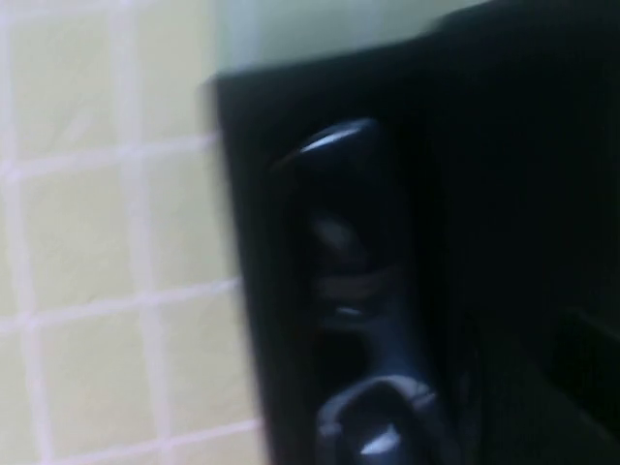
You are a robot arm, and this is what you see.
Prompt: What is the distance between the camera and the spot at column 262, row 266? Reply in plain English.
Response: About 21.1 centimetres.

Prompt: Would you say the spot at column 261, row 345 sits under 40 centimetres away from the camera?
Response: Yes

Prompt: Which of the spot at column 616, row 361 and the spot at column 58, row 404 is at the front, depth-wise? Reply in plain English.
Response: The nearer one is the spot at column 616, row 361.

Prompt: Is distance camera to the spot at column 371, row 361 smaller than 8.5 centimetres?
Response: No

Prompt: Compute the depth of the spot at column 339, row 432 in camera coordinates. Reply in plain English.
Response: Approximately 20.8 centimetres.

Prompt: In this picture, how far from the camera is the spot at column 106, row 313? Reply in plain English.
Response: About 21.4 centimetres.

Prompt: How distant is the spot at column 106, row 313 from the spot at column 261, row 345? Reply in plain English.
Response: Somewhere around 5.7 centimetres.

